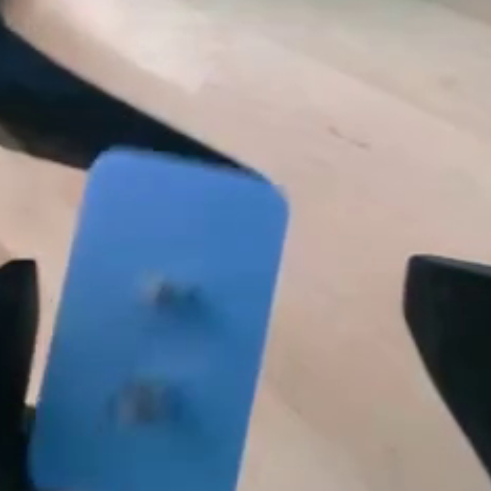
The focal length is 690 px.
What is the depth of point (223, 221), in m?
0.094
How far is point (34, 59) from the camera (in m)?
0.124
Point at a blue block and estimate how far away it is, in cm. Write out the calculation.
Pixel: (143, 406)
Endpoints: (56, 315), (260, 356)
Size in the image = sqrt((260 - 56)**2 + (356 - 315)**2) = 208 px
True size ~ 2.8 cm
Depth = focal length * true size / size in the image = 690 * 2.8 / 208 = 9.3 cm
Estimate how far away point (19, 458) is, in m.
0.101
